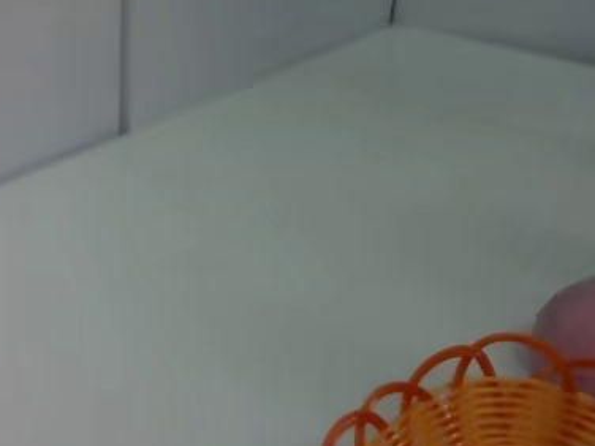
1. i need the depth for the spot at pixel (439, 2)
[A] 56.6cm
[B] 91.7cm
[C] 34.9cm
[B]
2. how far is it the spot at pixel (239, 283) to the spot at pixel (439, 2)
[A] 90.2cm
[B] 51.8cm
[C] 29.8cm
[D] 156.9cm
[B]
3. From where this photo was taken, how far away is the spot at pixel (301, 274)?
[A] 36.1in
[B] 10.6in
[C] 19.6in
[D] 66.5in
[C]
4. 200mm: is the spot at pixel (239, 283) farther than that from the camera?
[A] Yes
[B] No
[A]
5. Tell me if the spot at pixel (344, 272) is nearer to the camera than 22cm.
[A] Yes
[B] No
[B]
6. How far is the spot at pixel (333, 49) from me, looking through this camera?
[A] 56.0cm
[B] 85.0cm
[B]
